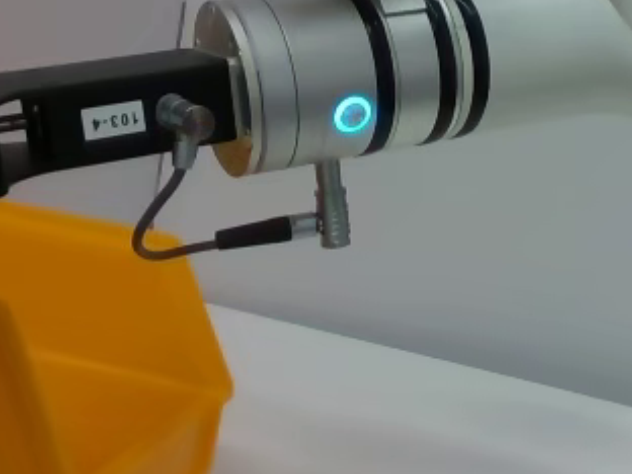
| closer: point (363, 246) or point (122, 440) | point (122, 440) |
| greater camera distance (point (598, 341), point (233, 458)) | point (598, 341) |
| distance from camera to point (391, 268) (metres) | 0.887 |
